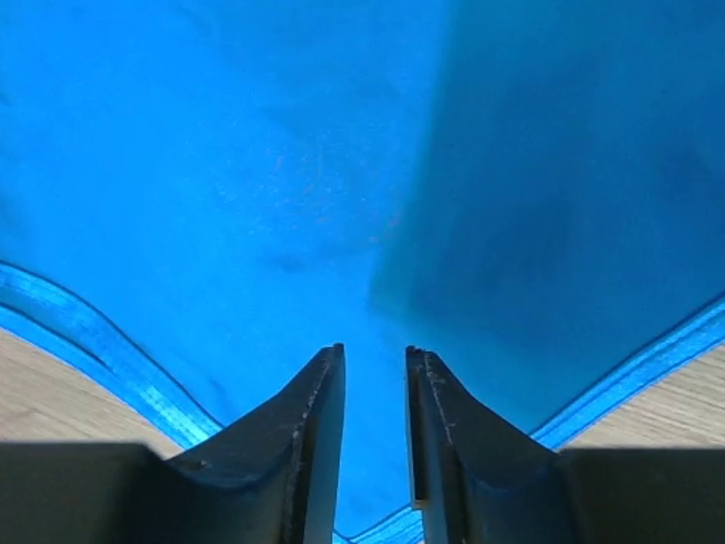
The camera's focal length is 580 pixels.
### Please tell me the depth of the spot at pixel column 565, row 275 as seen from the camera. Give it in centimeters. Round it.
about 14 cm

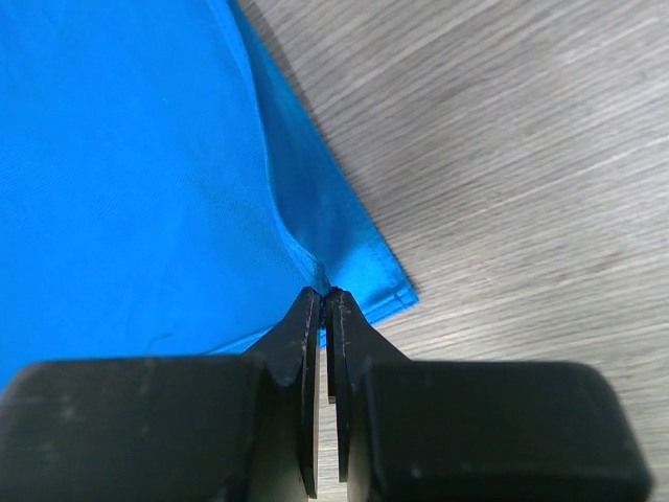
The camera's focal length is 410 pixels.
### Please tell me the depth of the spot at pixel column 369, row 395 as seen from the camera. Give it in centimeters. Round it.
about 4 cm

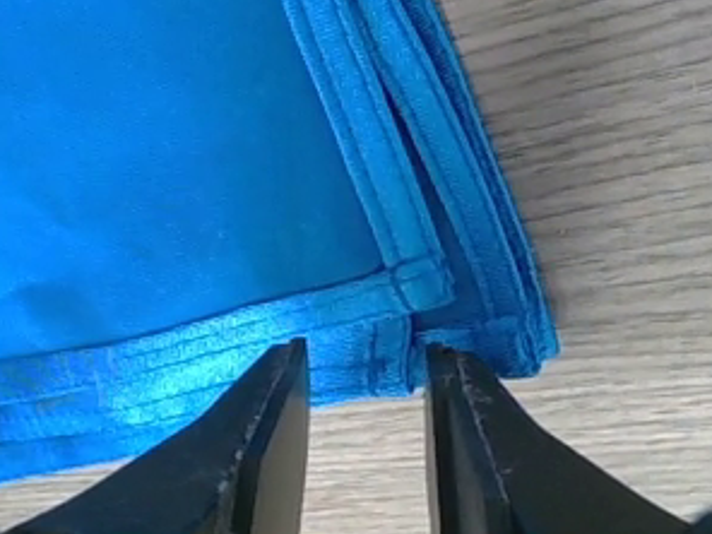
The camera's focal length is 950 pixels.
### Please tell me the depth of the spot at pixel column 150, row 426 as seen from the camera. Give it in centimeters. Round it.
about 19 cm

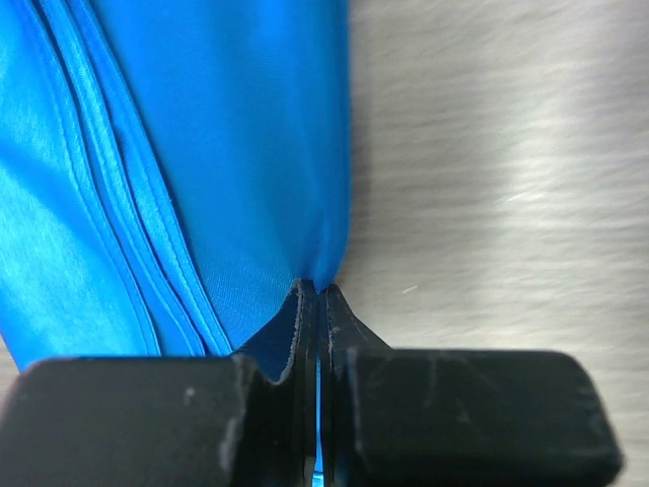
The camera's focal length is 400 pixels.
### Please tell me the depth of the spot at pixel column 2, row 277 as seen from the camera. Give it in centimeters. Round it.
about 17 cm

